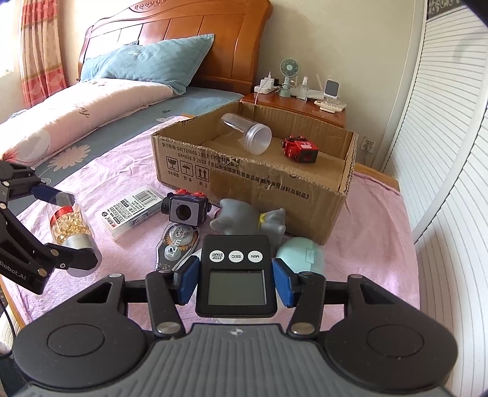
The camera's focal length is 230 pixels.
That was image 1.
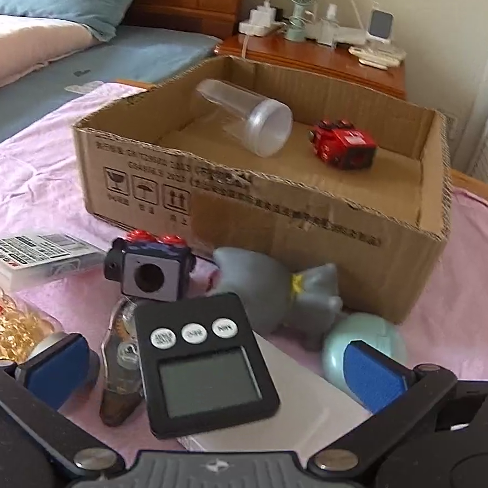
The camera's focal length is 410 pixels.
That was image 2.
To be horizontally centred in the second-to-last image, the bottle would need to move right.
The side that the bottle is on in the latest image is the right.
